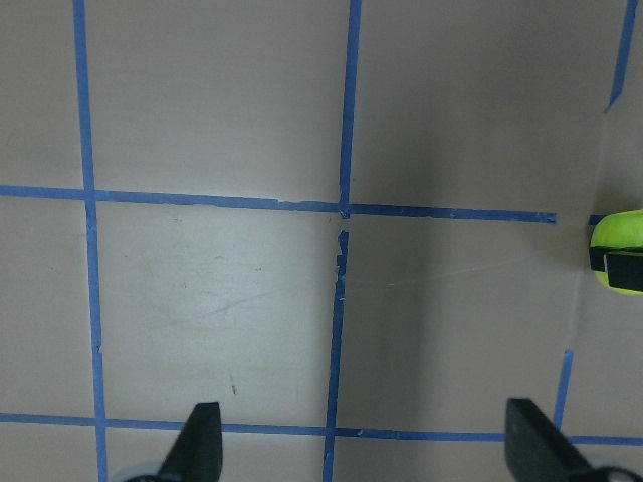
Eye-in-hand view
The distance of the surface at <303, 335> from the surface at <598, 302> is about 12 inches.
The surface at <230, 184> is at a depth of 17 inches.
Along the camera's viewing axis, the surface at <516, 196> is 17 inches out.
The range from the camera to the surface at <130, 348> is 19 inches.
